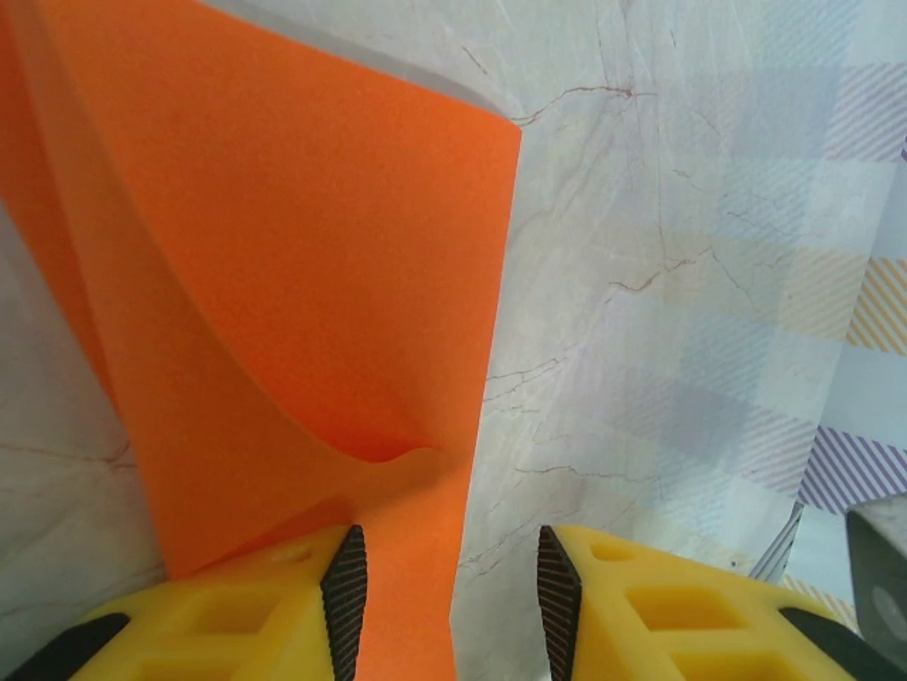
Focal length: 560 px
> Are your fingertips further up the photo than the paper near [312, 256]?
no
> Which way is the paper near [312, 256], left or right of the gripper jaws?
left
